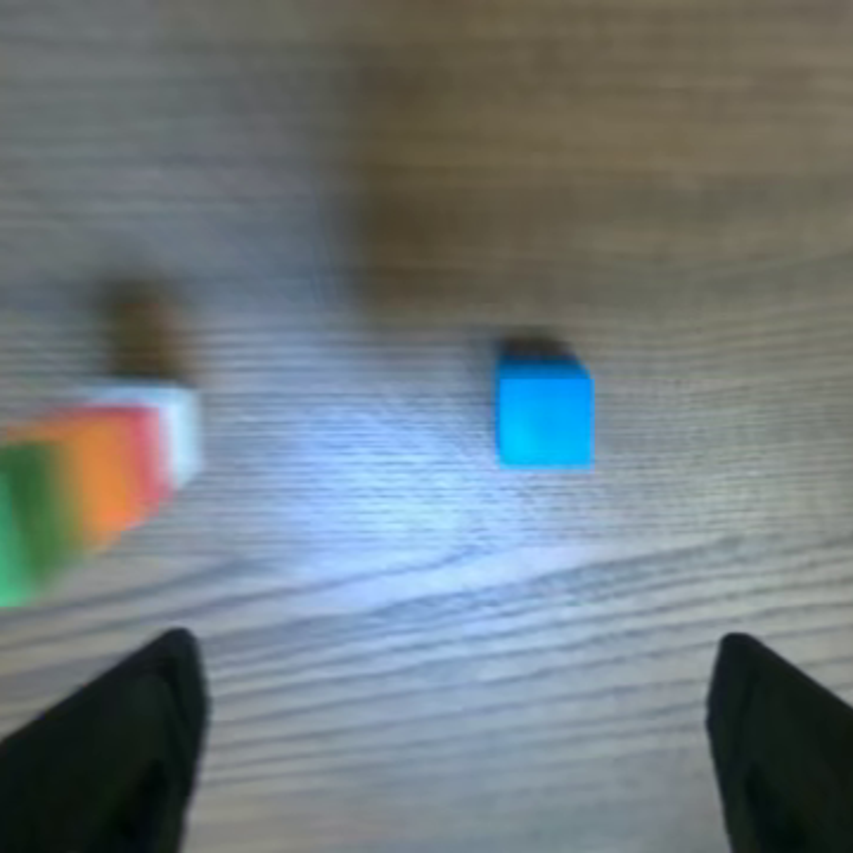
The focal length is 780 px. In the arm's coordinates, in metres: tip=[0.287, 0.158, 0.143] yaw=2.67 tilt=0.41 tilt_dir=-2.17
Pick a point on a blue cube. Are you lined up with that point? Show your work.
Blue cube: pixel (543, 382)
Going straight down, the gripper lands at: (475, 428)
Offset right in the image ≈ 0.020 m
Offset up in the image ≈ 0.018 m
Image right, in the arm's axes = (cos(yaw), sin(yaw)) = (cos(2.67), sin(2.67)) = (-0.891, 0.454)
Image up, in the arm's axes = (-sin(yaw), cos(yaw)) = (-0.454, -0.891)
Move = offset right * image right + offset up * image up = 0.020 * (-0.891, 0.454) + 0.018 * (-0.454, -0.891) = (-0.026, -0.007) m
Goal = tip + move = (0.287, 0.158) + (-0.026, -0.007) = (0.261, 0.151) m
Distance to move = sqrt((-0.026)^2 + (-0.007)^2) = 0.027 m
Lined up (within 0.02 m)? 0.027 >= 0.02, so no
